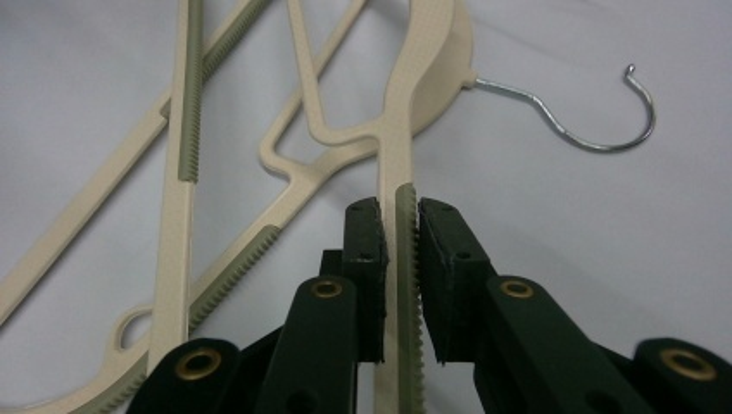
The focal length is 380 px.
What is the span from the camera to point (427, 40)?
12.3cm

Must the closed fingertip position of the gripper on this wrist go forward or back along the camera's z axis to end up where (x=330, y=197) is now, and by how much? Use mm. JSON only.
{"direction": "forward", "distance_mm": 40}

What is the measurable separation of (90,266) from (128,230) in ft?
0.061

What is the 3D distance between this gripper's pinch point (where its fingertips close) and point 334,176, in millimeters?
53

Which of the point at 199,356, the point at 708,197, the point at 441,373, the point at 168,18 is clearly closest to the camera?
the point at 199,356

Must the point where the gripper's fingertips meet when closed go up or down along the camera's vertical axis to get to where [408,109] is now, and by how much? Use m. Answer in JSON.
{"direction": "up", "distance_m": 0.034}

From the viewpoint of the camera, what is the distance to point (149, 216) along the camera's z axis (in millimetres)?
153

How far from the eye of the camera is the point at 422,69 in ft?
0.382

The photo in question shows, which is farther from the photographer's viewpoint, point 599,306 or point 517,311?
point 599,306

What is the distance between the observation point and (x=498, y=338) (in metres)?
0.061

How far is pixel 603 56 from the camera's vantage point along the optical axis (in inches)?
6.98

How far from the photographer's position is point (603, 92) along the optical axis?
0.168 meters

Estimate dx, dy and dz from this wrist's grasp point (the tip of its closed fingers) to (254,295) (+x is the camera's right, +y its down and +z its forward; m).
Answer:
(-0.049, 0.026, 0.024)

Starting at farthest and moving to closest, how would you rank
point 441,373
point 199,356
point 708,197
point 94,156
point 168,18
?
point 168,18 → point 94,156 → point 708,197 → point 441,373 → point 199,356

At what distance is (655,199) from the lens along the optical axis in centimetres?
14.5

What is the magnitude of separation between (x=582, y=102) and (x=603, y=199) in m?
0.048

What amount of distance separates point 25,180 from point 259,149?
0.106 meters

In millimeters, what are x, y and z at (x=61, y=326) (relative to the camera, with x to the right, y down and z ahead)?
(-111, 44, 136)

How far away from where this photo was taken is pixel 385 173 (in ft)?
0.321

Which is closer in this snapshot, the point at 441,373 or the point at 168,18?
the point at 441,373

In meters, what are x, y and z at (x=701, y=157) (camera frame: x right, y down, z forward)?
(0.137, -0.020, 0.151)

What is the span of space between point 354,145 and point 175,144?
6.8 cm

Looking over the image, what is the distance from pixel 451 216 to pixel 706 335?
10.6 cm

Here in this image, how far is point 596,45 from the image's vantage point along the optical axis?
0.592 feet

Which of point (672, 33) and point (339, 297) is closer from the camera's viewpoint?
point (339, 297)

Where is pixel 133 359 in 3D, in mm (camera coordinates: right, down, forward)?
(-76, 50, 123)
